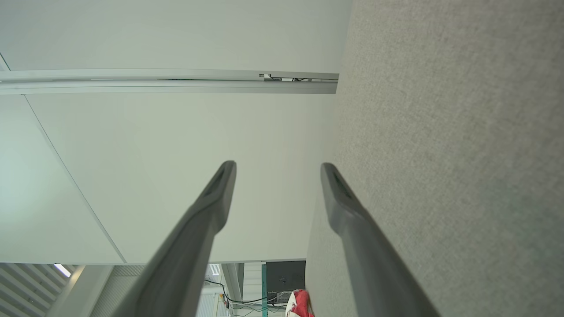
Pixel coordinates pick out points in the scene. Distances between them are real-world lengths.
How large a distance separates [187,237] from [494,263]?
15.7cm

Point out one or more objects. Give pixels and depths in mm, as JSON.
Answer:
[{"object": "garment", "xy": [300, 303], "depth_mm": 566}]

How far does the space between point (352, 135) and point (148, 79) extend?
0.656m

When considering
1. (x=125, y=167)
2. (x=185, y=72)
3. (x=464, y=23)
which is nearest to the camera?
(x=464, y=23)

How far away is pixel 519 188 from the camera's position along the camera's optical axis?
0.100m

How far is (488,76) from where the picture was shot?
0.368 ft

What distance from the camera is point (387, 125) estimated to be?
0.676 feet

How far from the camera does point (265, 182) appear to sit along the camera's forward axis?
0.898 meters

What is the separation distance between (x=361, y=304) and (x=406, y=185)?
144 mm

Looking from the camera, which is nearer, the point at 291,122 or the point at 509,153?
the point at 509,153

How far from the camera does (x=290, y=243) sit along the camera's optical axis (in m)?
1.159

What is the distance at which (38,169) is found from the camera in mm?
788

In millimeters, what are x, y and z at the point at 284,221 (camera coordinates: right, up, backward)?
(17, -316, -1049)

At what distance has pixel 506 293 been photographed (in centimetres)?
10.5

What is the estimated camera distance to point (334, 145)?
36.6 cm

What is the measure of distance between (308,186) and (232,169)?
84.1 centimetres

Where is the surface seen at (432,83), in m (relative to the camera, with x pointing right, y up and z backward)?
(0.108, 0.052, -0.151)

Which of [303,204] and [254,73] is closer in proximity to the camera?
[254,73]
